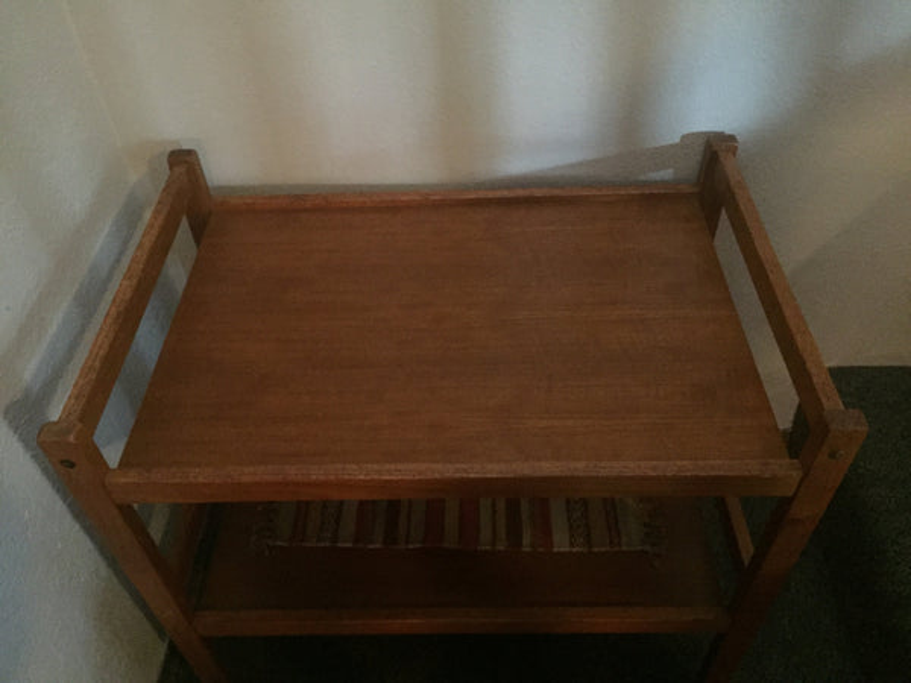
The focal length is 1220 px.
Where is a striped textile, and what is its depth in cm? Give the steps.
Pixel: (463, 522)
Opposite edges: (260, 525), (658, 525)
Apparent size = 658 - 260 = 398 px
Real size ≈ 47.0 cm
Distance = focal length · real size / apparent size = 1220 · 47.0 / 398 = 144.1 cm
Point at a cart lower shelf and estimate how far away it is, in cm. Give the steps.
Pixel: (454, 586)
Opposite edges: (204, 586), (714, 586)
Apparent size = 714 - 204 = 510 px
Real size ≈ 57.3 cm
Distance = focal length · real size / apparent size = 1220 · 57.3 / 510 = 137.1 cm
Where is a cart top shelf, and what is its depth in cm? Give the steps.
Pixel: (454, 355)
Opposite edges: (157, 368), (746, 343)
Apparent size = √((746 - 157)² + (368 - 343)²) = 590 px
Real size ≈ 59.4 cm
Distance = focal length · real size / apparent size = 1220 · 59.4 / 590 = 122.8 cm
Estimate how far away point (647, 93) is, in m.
1.338
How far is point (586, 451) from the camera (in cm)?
113.6
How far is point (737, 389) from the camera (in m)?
1.189
